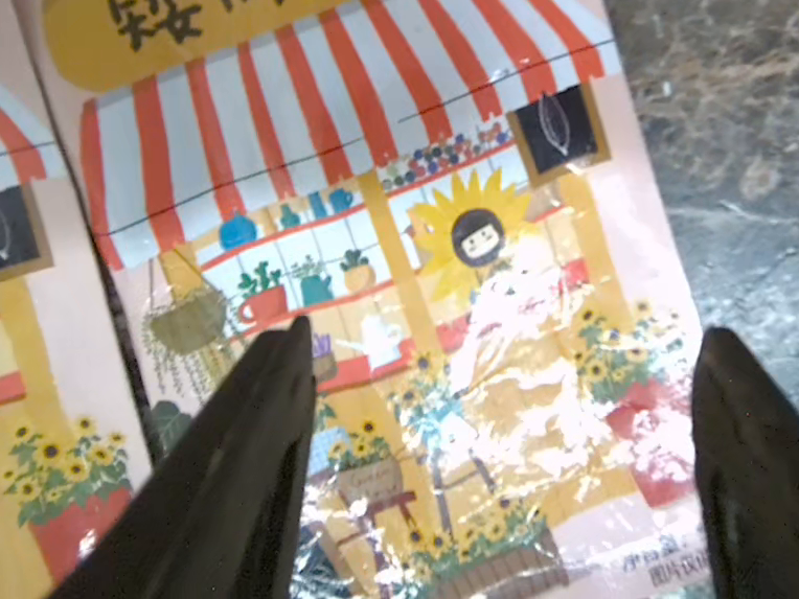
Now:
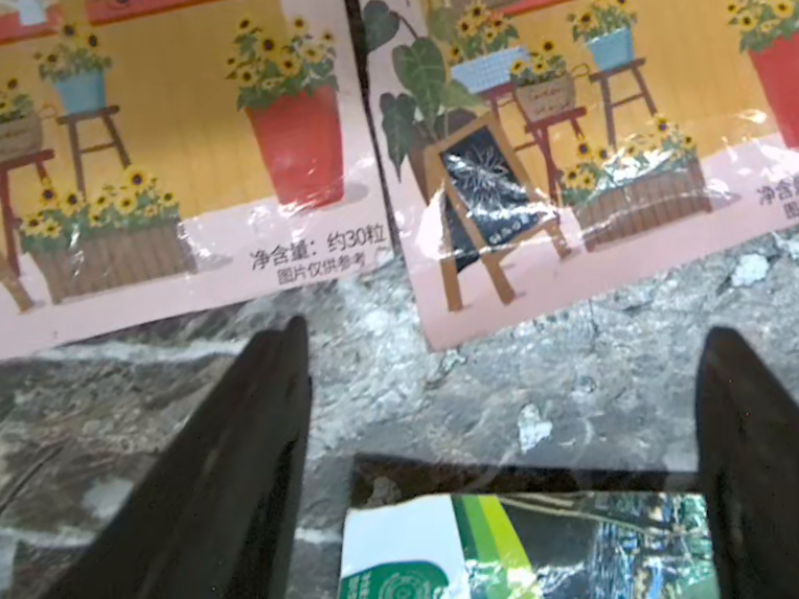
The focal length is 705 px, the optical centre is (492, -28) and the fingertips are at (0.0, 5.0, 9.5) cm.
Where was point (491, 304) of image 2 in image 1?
out of view
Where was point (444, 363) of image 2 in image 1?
out of view
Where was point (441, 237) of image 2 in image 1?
out of view
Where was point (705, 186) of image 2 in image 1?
[559, 558]
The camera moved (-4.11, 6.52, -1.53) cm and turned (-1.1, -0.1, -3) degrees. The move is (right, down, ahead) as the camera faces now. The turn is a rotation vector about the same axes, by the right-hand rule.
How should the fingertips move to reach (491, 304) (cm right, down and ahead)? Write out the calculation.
Same point in image 1: out of view, so can't triangulate
Depth by eye ≈ 15.9 cm
Right of the camera ≈ 0.0 cm
Down from the camera ≈ 7.0 cm
Offset = (right, down, depth) − fingertips = (0.0, 7.0, 15.9) − (0.0, 5.0, 9.5) = (0.0, 2.0, 6.4) cm
Between the fingers? no
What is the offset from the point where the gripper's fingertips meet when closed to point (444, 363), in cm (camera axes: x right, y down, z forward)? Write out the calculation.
Same point in image 1: out of view, so can't triangulate
Depth by eye ≈ 16.5 cm
Right of the camera ≈ -1.1 cm
Down from the camera ≈ 8.6 cm
Offset = (right, down, depth) − fingertips = (-1.1, 8.6, 16.5) − (0.0, 5.0, 9.5) = (-1.1, 3.6, 7.0) cm
Between the fingers? no
